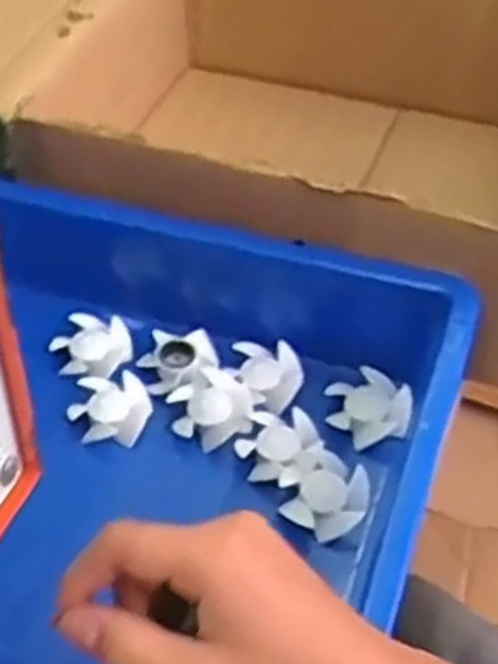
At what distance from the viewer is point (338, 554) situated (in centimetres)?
52.9

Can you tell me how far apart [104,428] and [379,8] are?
372mm

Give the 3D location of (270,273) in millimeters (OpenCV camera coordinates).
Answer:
(12, -34, 601)

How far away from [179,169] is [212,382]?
12.2 centimetres

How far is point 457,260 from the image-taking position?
1.809 feet

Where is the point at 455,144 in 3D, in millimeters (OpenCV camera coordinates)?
(156, -142, 799)

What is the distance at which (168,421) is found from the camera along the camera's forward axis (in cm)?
57.4

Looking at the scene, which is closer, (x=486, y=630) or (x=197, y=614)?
(x=197, y=614)

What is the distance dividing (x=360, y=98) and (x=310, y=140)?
0.188 ft

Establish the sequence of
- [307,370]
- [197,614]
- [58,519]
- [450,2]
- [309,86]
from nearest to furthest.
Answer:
1. [197,614]
2. [58,519]
3. [307,370]
4. [450,2]
5. [309,86]

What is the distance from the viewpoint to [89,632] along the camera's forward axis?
1.156 feet

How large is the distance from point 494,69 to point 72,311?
35.2 centimetres

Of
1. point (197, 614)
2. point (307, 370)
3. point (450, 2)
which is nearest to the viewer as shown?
point (197, 614)

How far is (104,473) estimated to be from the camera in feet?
1.83

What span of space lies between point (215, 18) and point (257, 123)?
9.3 centimetres

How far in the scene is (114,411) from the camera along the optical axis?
0.57 metres

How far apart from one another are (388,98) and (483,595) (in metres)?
0.56

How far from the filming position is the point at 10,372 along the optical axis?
0.824 feet

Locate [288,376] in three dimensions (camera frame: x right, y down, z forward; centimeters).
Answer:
(2.2, 2.6, 59.1)

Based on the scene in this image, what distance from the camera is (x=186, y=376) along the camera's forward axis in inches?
23.23

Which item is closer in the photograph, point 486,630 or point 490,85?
point 486,630

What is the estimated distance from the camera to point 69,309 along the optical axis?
2.093ft

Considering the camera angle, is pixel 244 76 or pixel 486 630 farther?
pixel 244 76
